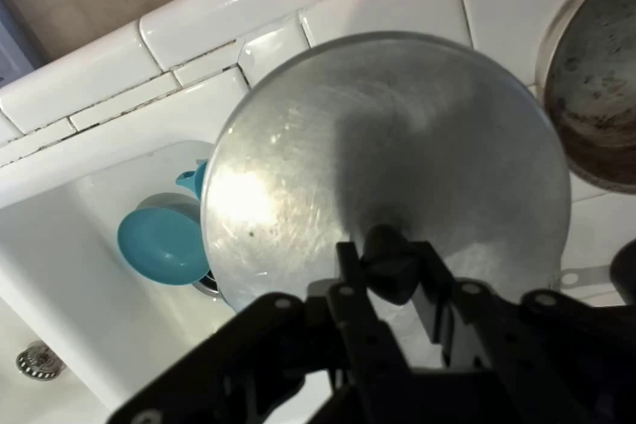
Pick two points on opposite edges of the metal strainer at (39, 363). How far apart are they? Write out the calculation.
True size: about 7.7 cm
Edge pixels: (25, 350), (54, 378)
Size in pixels = sqrt((54 - 25)^2 + (378 - 350)^2) = 40 px
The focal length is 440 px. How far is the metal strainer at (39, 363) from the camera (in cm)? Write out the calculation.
Distance from the camera = focal length * true size / size in pixels = 440 * 7.7 / 40 = 84.7 cm
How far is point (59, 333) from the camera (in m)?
0.585
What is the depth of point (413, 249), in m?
0.153
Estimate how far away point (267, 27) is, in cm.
33.0
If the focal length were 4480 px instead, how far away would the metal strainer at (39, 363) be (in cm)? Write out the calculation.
Distance from the camera = focal length * true size / size in pixels = 4480 * 7.7 / 40 = 862.4 cm
